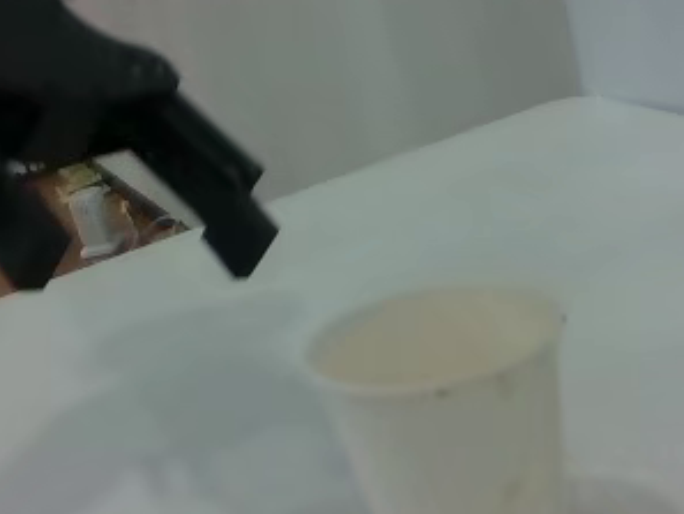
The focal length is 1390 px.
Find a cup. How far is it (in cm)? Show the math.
Position in the image: (450, 436)
Edges: (347, 457), (564, 449)
Span in pixels = sqrt((564 - 347)**2 + (457 - 449)**2) = 217 px
True span ~ 6.2 cm
Depth = focal length * true span / span in pixels = 1390 * 6.2 / 217 = 39.7 cm
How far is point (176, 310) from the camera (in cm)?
71.6
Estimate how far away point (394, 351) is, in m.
0.425
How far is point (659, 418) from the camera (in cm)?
49.9
